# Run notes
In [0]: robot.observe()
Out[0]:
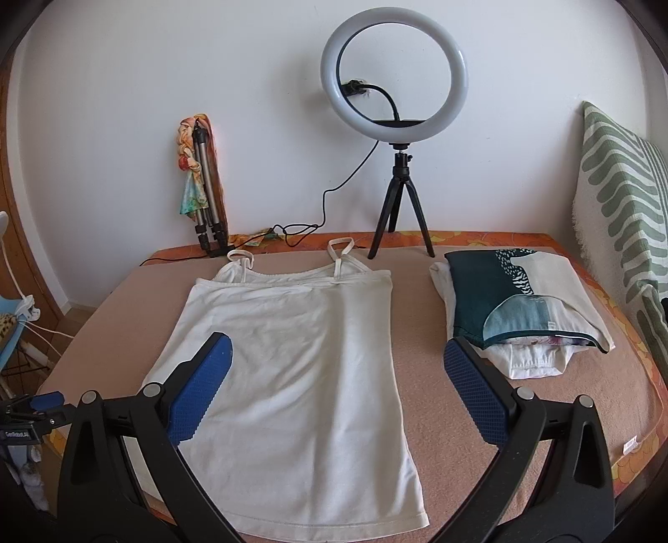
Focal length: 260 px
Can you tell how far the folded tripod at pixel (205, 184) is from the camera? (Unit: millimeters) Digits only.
514
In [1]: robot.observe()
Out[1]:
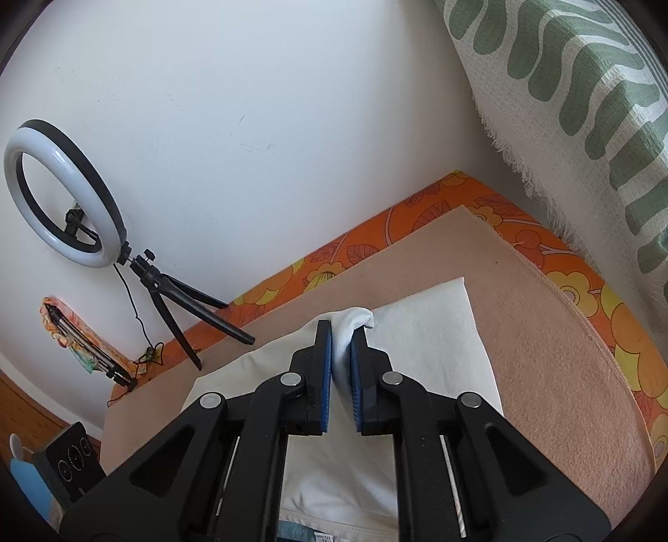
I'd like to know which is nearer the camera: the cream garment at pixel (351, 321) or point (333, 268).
cream garment at pixel (351, 321)
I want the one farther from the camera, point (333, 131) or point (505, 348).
point (333, 131)
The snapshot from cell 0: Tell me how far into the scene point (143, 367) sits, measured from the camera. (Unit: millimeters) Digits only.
296
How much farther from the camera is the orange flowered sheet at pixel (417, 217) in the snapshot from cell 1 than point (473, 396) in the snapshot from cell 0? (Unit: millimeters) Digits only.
282
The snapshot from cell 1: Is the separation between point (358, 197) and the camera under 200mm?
Nope
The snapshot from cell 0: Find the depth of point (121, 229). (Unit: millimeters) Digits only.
656
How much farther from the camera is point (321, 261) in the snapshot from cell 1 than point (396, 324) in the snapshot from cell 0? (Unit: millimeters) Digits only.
54
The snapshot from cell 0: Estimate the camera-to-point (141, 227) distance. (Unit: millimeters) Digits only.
648
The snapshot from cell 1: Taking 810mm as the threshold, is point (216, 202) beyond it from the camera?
Nope
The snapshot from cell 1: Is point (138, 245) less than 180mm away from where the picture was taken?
Nope
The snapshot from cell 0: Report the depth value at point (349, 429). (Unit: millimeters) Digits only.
219
